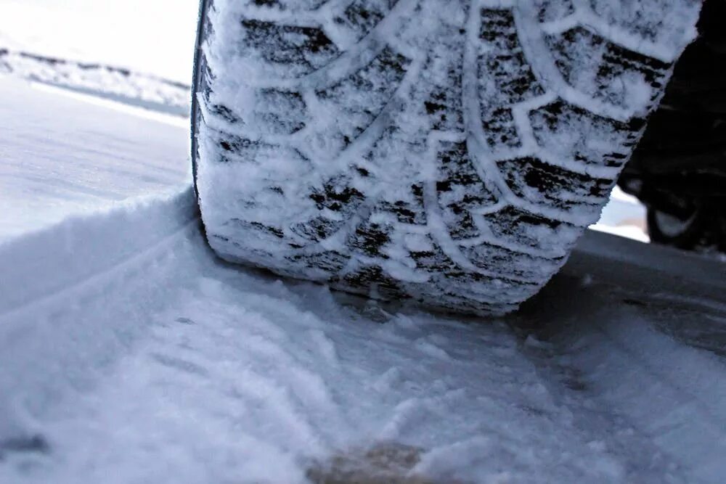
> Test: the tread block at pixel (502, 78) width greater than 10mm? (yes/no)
Yes
